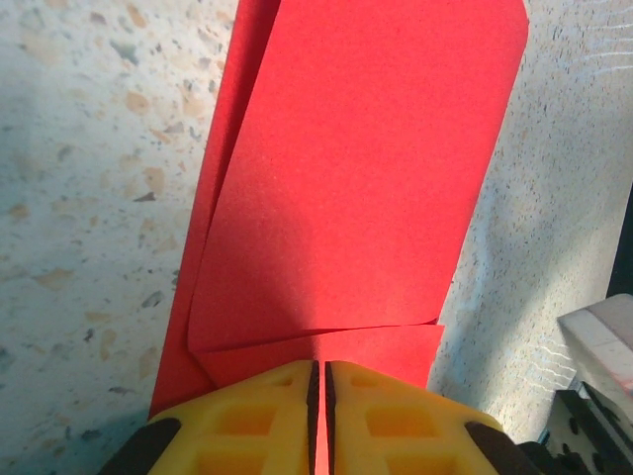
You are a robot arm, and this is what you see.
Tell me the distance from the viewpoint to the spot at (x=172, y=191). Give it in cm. I'd estimate 6.3 cm.
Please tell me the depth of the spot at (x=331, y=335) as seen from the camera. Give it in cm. About 9.9 cm from the camera.
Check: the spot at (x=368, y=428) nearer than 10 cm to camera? Yep.
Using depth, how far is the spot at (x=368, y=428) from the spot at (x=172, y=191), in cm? Just about 4.9 cm.
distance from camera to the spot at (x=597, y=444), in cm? Depth: 14.4 cm.
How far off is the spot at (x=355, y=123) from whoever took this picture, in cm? 9.1 cm.
